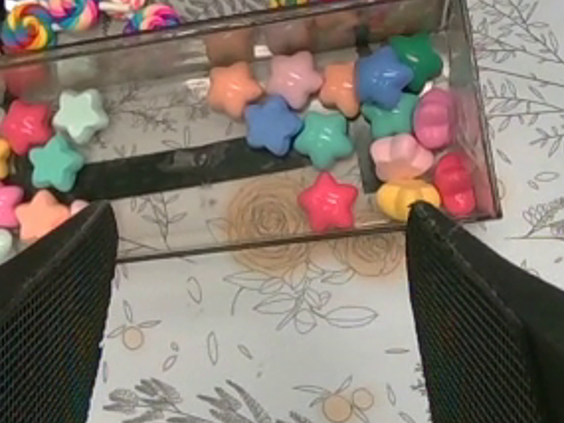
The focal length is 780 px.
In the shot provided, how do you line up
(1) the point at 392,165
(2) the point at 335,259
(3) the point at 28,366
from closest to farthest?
(3) the point at 28,366, (1) the point at 392,165, (2) the point at 335,259

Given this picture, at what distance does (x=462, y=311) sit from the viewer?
0.108 meters

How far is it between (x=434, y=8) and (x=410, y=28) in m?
0.023

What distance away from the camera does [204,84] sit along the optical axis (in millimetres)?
331

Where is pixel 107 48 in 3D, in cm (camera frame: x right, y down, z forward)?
(-6.5, -6.1, 28.4)

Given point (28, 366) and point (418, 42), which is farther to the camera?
point (418, 42)

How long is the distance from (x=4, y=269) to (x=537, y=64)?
0.842 feet

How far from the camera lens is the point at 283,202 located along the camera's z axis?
0.326m

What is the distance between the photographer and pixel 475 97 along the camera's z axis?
10.76 inches

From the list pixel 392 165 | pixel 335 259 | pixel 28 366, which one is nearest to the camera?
pixel 28 366

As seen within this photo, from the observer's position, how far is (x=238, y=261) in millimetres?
329

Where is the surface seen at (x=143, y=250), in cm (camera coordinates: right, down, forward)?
(-5.9, 1.6, 33.5)

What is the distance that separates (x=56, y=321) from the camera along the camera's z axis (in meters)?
0.109

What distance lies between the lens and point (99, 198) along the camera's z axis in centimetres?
33.6

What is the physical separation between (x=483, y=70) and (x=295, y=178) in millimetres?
89

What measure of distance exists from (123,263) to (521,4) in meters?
0.199

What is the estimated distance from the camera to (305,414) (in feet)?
1.058

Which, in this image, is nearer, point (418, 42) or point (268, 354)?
point (418, 42)

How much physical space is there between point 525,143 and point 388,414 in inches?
4.72

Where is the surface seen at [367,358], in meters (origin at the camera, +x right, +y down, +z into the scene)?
(0.034, 0.058, 0.319)

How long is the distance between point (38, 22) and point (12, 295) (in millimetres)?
273

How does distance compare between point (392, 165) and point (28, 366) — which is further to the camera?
point (392, 165)

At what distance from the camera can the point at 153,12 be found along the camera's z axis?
1.073 ft
